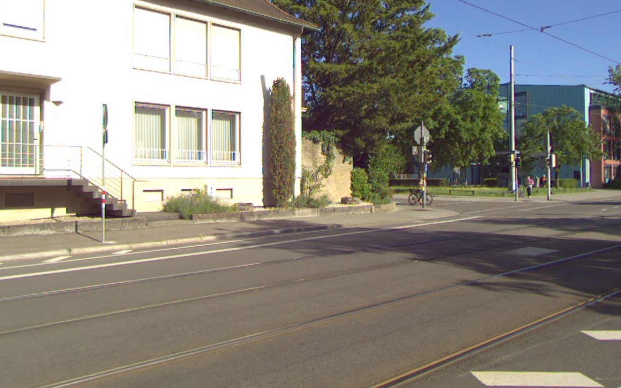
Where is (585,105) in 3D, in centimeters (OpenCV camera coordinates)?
(3639, -1155, 7370)

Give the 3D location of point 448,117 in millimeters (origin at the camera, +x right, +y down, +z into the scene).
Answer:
(11088, -6050, 43413)

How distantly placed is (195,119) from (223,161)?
71.7 inches

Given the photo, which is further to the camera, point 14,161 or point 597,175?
point 597,175

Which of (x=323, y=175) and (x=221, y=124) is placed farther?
(x=323, y=175)

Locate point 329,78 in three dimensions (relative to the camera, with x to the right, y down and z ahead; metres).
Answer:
(0.94, -5.74, 26.53)

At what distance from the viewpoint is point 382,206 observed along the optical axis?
2309 cm

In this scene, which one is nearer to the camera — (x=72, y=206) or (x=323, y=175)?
(x=72, y=206)

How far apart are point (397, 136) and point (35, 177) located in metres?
31.1

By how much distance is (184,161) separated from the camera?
57.9 feet

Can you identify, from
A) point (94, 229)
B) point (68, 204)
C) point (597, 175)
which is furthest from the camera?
point (597, 175)

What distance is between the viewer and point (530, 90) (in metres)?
77.5

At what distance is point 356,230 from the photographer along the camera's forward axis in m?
14.1

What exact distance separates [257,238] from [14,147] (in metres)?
7.70

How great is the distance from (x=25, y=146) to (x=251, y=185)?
8.57m

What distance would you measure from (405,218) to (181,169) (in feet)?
26.6

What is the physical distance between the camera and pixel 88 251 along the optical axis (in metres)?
10.4

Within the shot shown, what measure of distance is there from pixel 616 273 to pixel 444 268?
7.91 feet

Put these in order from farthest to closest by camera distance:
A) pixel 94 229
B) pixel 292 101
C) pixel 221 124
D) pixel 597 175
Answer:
pixel 597 175, pixel 292 101, pixel 221 124, pixel 94 229

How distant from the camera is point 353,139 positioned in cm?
2474

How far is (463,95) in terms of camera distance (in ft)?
132

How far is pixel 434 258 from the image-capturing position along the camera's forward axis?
9.36 meters

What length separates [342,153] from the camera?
2509cm
